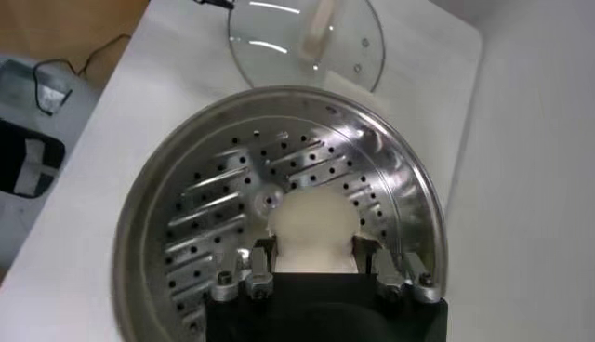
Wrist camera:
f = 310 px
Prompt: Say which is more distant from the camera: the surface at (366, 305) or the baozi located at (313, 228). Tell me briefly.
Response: The farther one is the baozi located at (313, 228).

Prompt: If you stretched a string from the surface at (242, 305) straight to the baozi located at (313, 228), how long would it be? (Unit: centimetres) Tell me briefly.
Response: Just about 9.5 centimetres.

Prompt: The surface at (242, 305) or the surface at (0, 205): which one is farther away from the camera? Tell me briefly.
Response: The surface at (0, 205), by depth.

